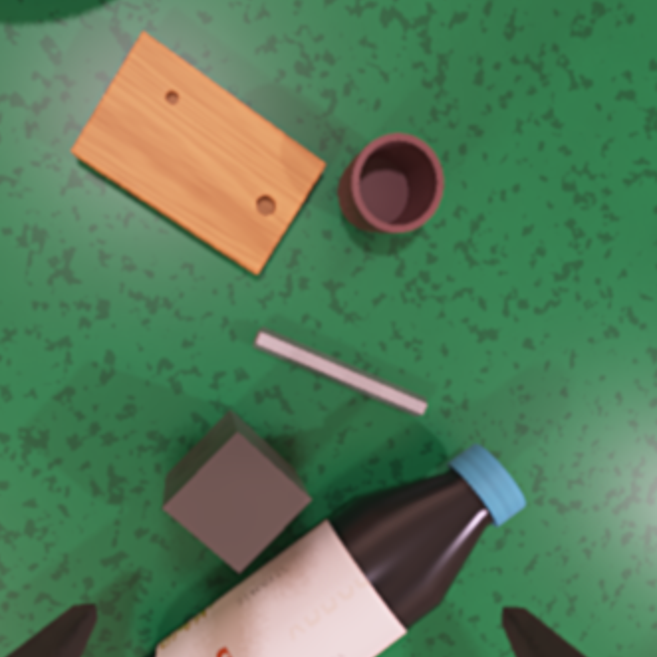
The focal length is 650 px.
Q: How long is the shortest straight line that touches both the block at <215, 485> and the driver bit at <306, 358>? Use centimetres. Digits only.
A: 2.6
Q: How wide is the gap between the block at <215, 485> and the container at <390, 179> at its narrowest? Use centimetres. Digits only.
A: 8.4
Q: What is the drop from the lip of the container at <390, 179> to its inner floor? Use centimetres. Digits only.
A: 2.6
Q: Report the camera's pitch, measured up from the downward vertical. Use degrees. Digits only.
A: 13
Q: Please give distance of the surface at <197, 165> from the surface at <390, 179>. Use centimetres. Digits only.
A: 7.3
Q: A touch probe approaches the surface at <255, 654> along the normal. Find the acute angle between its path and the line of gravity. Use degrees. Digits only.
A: 32
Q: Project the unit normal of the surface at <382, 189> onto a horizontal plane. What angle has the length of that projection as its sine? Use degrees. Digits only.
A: 0
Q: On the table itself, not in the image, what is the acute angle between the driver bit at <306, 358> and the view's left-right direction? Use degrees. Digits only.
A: 24
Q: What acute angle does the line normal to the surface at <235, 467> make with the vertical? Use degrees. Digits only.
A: 0
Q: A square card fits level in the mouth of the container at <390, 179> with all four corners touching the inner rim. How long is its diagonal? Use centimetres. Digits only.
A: 2.8
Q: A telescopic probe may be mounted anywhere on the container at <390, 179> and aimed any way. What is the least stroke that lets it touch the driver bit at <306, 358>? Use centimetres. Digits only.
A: 4.9
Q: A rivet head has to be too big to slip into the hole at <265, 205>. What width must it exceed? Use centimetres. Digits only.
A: 0.7
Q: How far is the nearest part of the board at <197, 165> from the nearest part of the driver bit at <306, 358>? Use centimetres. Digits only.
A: 2.0
